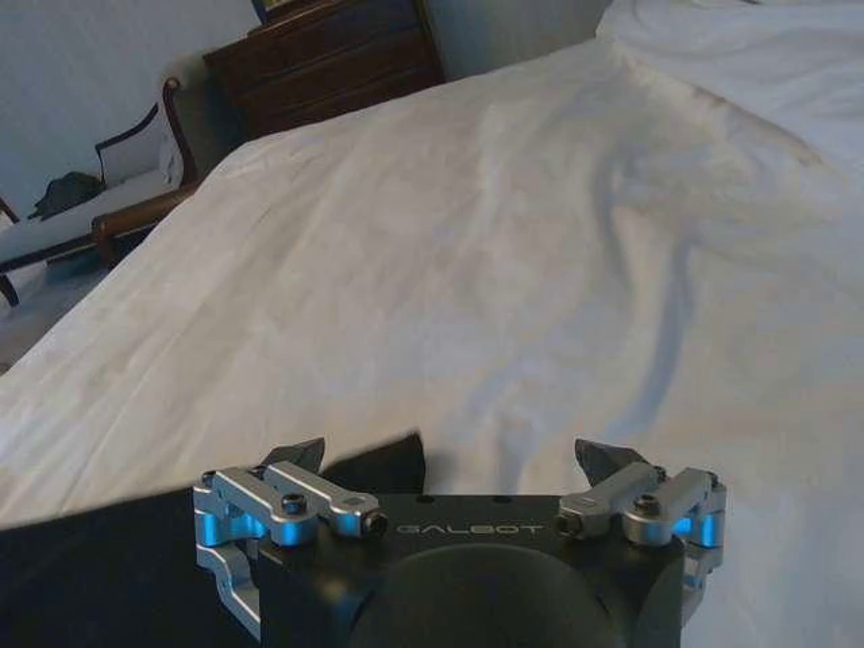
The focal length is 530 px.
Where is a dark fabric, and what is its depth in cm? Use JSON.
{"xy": [76, 188], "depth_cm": 333.6}
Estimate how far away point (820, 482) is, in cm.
26.8
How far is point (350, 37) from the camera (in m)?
2.62
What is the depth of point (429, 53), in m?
2.65
